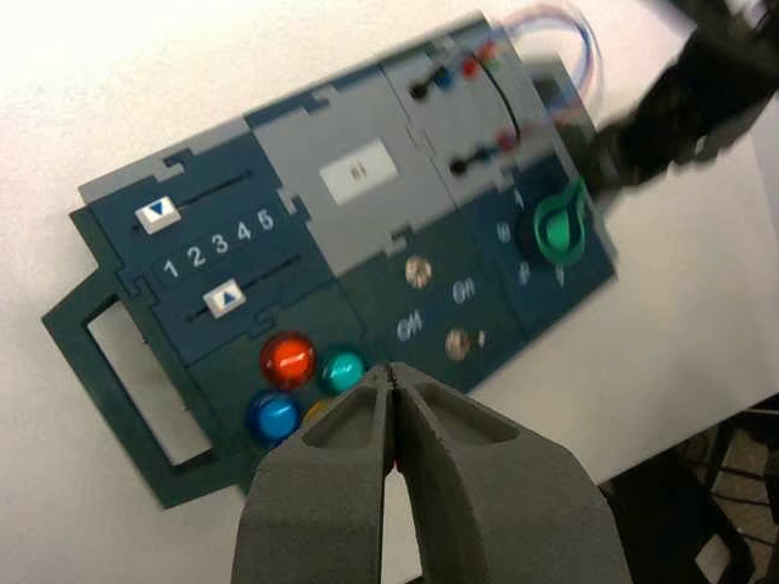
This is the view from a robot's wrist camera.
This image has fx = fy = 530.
Input: Distance of the bottom switch located at (457,344) relative to the green-topped knob located at (559,229)? In millimeters, please. Roughly is fine. Write numbers in words.
Output: one hundred nine millimetres
Input: I need the width of the coloured button located at (287,360). In millimeters, please. Roughly is fine. Write numbers in words.
Output: thirty-one millimetres
Input: Compare the bottom switch located at (457,344) with the coloured button located at (287,360): which one is closer to the camera?
Output: the coloured button
